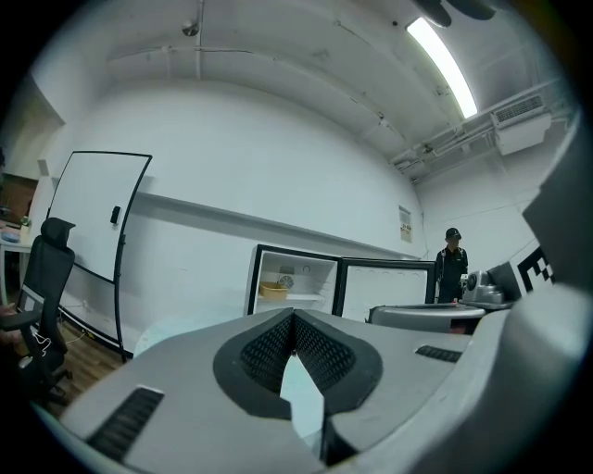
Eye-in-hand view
Say the depth of the container at (272, 290). Tell me briefly.
Answer:
Around 0.552 m.
Distance of the point at (345, 140) from the lens? Tell me briefly.
Answer:
About 1.545 m from the camera.
Estimate depth: the point at (339, 187). Tell me briefly.
Answer:
Depth: 1.362 m.
Range to the point at (256, 143)? Tell me briefly.
Answer:
Depth: 1.069 m.
For this photo, is the point at (421, 243) or the point at (311, 301) closer to the camera? Tell me briefly.
Answer:
the point at (311, 301)
How far does the camera sit from the point at (291, 265)? Tell me briefly.
Answer:
It's roughly 0.795 m from the lens.
What's the camera's distance to the point at (266, 260)? Tell me briefly.
Answer:
About 0.747 m.
